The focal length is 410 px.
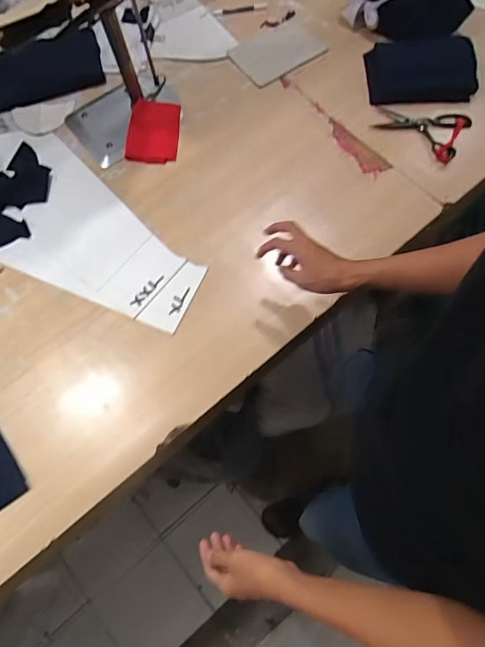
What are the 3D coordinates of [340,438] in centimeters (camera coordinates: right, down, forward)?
(32.5, 38.3, 133.5)

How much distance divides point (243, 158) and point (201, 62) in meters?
0.299

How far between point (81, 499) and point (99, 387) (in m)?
0.196

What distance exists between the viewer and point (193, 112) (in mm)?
968

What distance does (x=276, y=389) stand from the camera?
1274 mm

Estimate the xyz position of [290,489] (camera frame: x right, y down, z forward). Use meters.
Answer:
(0.156, 0.534, 1.290)

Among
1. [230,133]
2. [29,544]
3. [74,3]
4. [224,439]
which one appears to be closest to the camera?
[29,544]

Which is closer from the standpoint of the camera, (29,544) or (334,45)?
(29,544)

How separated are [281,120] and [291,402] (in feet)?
2.631

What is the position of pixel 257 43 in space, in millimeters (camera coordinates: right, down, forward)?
(40, -712, 1073)

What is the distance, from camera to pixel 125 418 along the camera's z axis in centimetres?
73.2

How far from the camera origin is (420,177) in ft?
2.925

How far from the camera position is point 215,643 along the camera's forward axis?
1192 mm

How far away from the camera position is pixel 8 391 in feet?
2.496

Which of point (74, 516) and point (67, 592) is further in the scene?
point (67, 592)

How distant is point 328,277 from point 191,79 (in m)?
0.693

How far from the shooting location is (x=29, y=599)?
1.251 metres

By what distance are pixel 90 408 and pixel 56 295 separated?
24.4 centimetres

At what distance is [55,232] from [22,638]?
125.4 centimetres

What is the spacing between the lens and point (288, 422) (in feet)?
4.341

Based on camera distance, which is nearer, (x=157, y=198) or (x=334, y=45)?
(x=157, y=198)

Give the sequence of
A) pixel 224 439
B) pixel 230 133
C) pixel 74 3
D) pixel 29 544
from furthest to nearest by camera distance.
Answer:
pixel 224 439 → pixel 230 133 → pixel 74 3 → pixel 29 544

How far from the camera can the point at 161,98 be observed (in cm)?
96.8
